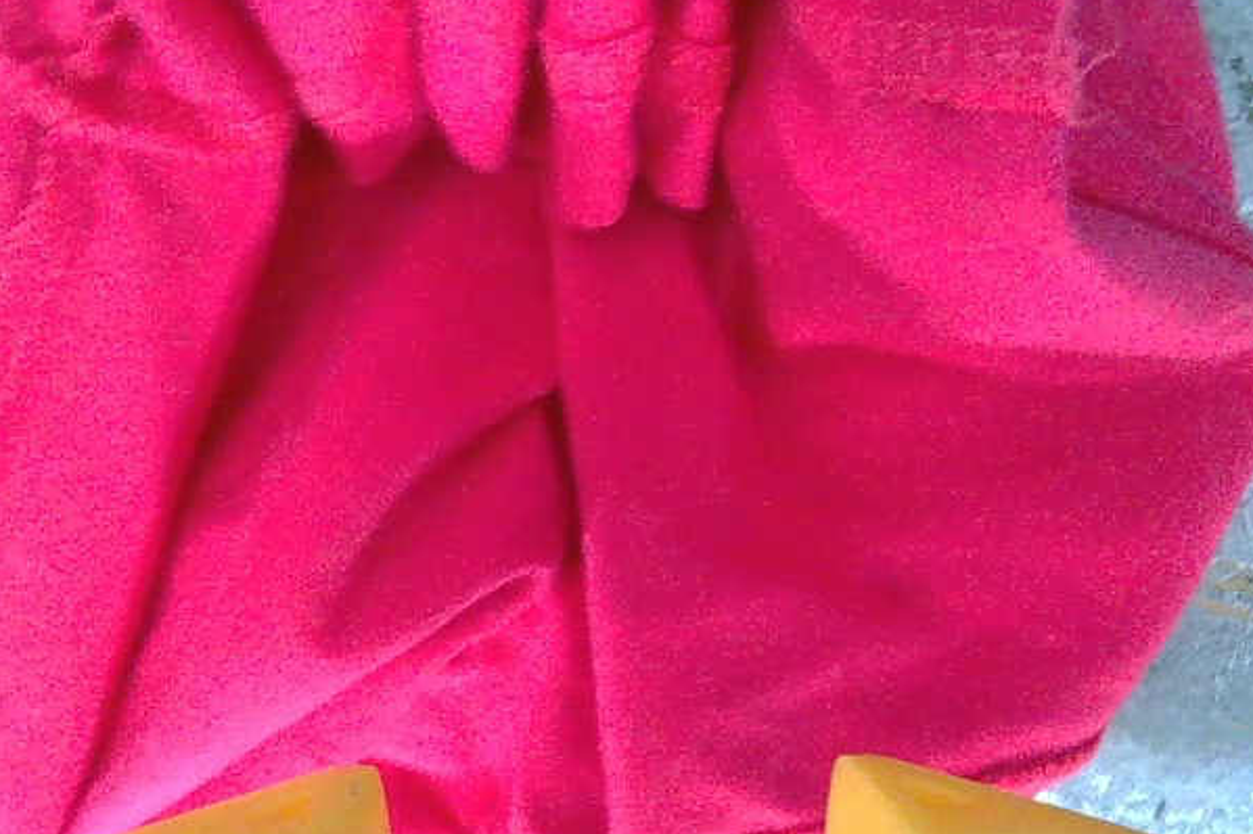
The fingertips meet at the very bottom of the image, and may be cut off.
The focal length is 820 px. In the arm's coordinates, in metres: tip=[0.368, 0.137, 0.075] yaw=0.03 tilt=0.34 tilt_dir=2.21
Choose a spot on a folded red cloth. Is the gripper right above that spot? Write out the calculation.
Folded red cloth: pixel (620, 448)
Where the gripper would land: (648, 688)
Offset right in the picture ≈ -0.006 m
Offset up in the picture ≈ 0.035 m
Picture right, in the arm's axes = (cos(yaw), sin(yaw)) = (cos(0.03), sin(0.03)) = (1.000, 0.030)
Picture up, in the arm's axes = (-sin(yaw), cos(yaw)) = (-0.030, 1.000)
Move = offset right × picture right + offset up × picture up = -0.006 × (1.000, 0.030) + 0.035 × (-0.030, 1.000) = (-0.007, 0.035) m
Goal = tip + move = (0.368, 0.137) + (-0.007, 0.035) = (0.361, 0.172) m
Length of the move = √((-0.007)² + 0.035²) = 0.036 m
Lined up (within 0.02 m)? 0.036 ≥ 0.02, so no
